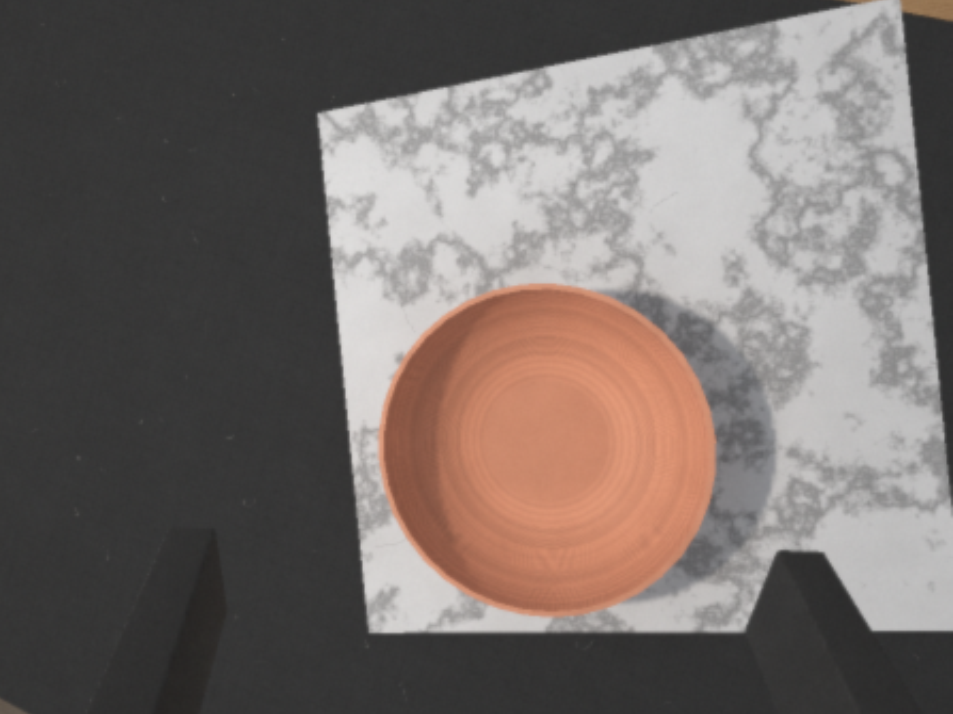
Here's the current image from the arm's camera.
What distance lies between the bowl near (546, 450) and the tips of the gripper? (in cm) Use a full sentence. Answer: Distance from the claw tips to the bowl near (546, 450) is estimated at 32.0 centimeters.
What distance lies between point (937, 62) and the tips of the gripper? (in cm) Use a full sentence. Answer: Distance from the claw tips to point (937, 62) is estimated at 41.3 centimeters.
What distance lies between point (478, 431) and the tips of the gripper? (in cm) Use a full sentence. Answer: Distance from the claw tips to point (478, 431) is estimated at 32.5 centimeters.
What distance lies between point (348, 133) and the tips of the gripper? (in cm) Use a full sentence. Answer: Distance from the claw tips to point (348, 133) is estimated at 39.6 centimeters.
